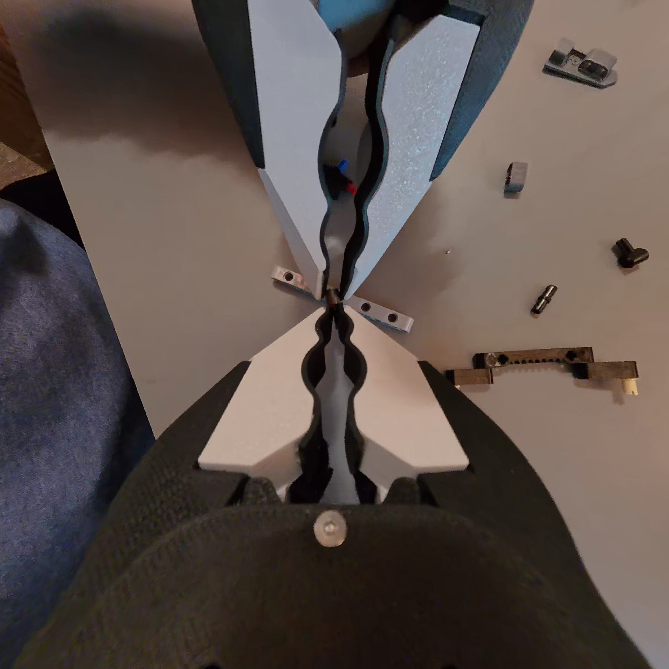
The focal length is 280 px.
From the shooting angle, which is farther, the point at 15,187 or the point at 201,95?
the point at 15,187

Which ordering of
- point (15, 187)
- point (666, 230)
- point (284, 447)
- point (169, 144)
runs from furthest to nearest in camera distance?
point (15, 187), point (169, 144), point (666, 230), point (284, 447)

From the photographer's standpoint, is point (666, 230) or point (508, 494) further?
point (666, 230)

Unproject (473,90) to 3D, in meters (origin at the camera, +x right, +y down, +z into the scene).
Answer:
(0.044, -0.077, 0.089)

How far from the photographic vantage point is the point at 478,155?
16.4 cm

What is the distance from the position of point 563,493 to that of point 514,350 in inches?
2.96

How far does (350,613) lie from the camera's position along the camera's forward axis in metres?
0.040

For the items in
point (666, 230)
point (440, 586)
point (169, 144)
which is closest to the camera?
point (440, 586)

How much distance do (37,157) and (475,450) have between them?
907 mm

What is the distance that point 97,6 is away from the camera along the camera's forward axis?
0.691 ft

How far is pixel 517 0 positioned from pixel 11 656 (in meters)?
0.309

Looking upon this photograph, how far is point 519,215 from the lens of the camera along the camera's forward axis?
15.8 centimetres

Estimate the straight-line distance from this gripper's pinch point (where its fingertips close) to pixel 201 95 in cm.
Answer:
18.0

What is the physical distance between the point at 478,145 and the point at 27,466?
0.981 ft

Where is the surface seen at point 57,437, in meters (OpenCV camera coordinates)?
(-0.153, 0.057, 0.155)

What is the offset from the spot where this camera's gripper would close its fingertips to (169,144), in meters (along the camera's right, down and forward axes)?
(-0.113, -0.116, 0.040)

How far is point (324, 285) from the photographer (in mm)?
135

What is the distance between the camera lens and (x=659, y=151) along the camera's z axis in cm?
15.2

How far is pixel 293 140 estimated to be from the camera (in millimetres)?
91

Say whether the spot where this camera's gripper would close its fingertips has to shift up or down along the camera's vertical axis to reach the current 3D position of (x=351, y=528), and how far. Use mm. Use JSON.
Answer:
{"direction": "down", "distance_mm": 50}

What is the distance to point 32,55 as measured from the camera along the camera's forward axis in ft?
0.703

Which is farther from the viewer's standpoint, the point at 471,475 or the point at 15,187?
the point at 15,187

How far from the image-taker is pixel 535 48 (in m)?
0.166

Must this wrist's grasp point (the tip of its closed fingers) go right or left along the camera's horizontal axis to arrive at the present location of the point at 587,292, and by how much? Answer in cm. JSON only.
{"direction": "right", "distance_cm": 13.5}

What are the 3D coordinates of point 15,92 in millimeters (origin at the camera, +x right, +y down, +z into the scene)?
(-537, -406, 472)

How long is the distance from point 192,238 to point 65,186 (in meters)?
0.109

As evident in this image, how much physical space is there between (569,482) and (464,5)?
197 millimetres
